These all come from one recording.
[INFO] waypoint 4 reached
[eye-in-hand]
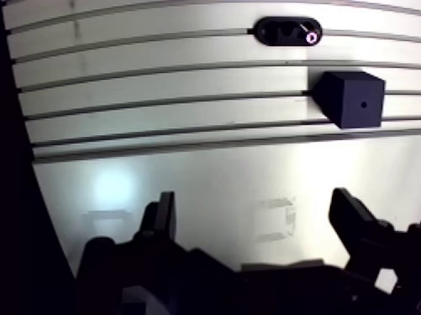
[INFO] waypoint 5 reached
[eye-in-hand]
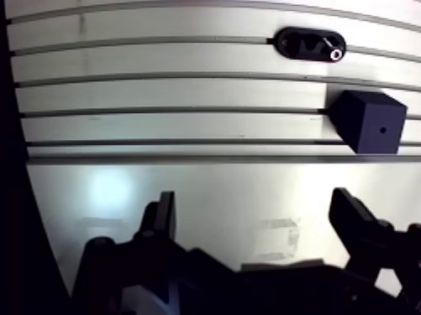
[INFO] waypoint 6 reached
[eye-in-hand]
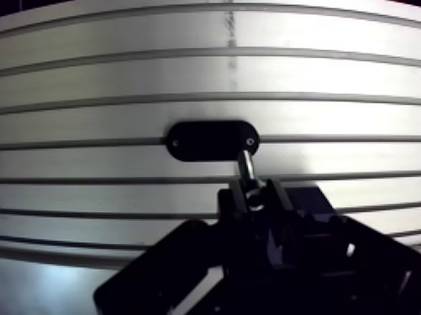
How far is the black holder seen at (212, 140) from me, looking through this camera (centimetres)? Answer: 35.8
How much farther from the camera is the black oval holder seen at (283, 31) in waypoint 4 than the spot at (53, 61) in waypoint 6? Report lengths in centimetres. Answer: 10.0
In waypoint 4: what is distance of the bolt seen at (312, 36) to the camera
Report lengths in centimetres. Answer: 44.5
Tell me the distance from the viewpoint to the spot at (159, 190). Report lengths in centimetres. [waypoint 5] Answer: 49.7
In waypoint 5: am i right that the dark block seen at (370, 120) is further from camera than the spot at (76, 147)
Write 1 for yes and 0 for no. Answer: 0
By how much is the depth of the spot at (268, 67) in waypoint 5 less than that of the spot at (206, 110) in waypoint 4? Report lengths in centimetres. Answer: 6.6
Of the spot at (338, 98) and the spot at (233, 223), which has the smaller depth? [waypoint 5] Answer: spot at (338, 98)
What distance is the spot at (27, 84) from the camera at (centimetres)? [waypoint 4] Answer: 45.1
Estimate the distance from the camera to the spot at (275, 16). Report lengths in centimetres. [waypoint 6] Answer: 32.2
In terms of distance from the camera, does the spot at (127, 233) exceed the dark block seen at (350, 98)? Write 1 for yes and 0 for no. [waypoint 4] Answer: 1
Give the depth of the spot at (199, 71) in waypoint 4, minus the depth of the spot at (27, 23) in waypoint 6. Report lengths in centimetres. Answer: 15.2
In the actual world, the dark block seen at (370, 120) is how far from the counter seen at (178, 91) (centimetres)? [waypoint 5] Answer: 26.8
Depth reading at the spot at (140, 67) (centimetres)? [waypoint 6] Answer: 34.1
